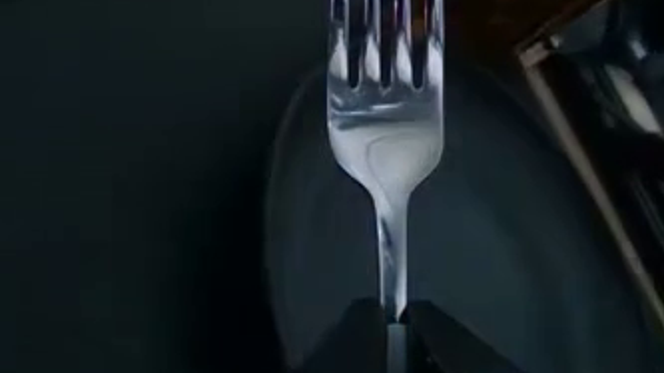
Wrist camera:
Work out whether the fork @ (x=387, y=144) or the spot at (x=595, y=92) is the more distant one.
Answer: the spot at (x=595, y=92)
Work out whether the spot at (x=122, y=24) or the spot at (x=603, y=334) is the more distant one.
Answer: the spot at (x=603, y=334)
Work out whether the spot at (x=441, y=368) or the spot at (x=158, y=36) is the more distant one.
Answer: the spot at (x=158, y=36)
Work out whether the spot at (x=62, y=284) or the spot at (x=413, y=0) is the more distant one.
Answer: the spot at (x=62, y=284)
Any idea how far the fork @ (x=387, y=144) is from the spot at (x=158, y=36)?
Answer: around 16.6 cm
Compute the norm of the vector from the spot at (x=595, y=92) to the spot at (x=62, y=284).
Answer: around 40.1 cm
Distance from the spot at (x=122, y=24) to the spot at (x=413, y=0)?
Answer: around 15.2 cm
